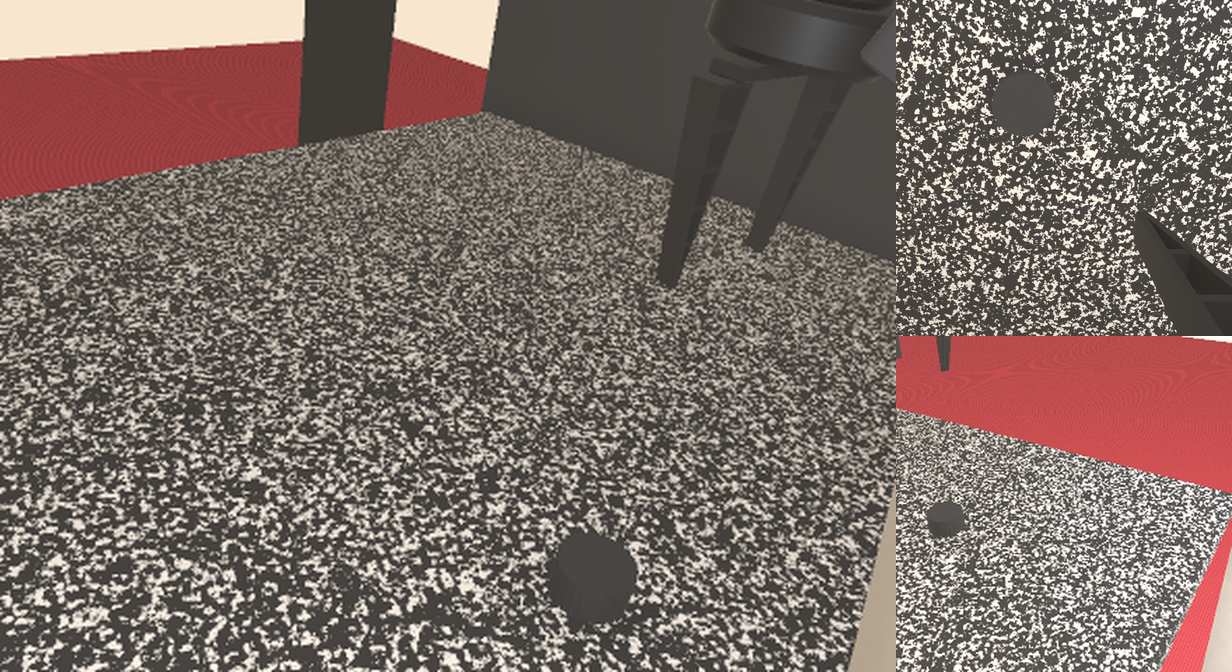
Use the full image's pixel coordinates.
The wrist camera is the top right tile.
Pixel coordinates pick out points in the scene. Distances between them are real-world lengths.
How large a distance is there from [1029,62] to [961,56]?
0.058 m

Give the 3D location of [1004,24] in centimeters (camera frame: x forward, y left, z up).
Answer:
(31.6, 5.0, 11.8)

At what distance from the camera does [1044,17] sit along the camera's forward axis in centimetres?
31.7

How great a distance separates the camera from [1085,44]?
12.86 inches

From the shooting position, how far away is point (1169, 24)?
327 millimetres

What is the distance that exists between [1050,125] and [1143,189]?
0.363 ft

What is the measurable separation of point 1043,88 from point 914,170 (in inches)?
5.81

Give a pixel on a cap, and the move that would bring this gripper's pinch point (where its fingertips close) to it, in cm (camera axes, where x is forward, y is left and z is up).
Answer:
(1023,104), offset (19.9, 1.4, 7.0)

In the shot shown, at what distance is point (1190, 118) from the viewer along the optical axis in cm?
35.7

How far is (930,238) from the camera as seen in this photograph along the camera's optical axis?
0.381m

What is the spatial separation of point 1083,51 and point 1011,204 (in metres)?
0.157

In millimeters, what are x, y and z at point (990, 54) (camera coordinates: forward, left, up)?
(323, 62, 97)

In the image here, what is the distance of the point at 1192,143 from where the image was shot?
366 millimetres

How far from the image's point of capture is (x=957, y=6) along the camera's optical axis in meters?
0.308

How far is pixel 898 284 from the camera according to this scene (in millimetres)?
398
